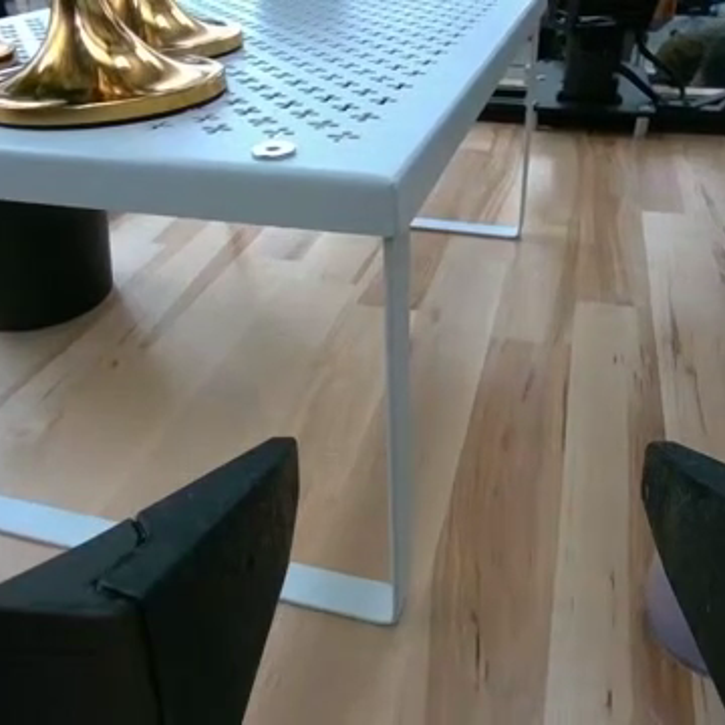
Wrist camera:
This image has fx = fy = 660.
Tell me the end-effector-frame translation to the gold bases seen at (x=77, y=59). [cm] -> Left: 9.9 cm, then up: 7.3 cm, then forward: 8.6 cm
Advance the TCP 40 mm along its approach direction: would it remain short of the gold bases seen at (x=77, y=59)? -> Yes
